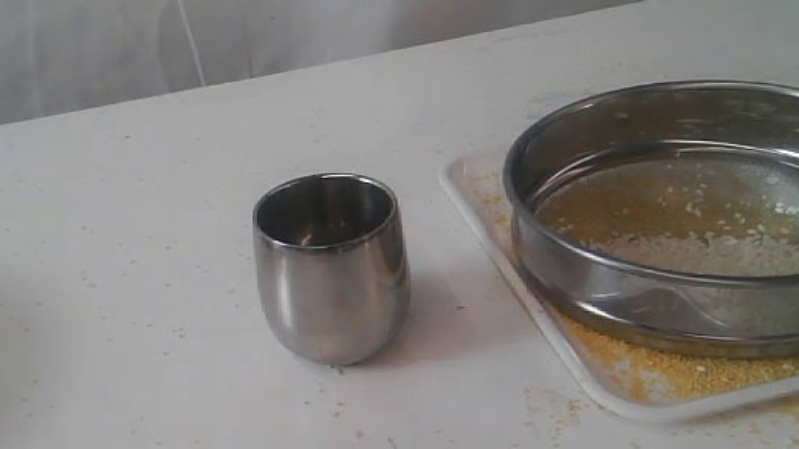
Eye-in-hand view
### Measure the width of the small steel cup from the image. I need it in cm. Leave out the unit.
6.9

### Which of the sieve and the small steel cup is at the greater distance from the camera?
sieve

